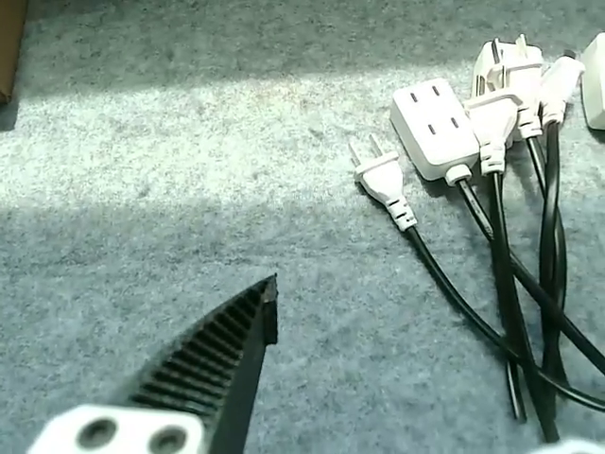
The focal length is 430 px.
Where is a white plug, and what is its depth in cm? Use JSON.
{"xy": [593, 57], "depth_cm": 22.2}
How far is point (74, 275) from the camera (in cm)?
21.4
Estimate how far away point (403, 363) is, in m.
0.189
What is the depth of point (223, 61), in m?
0.256
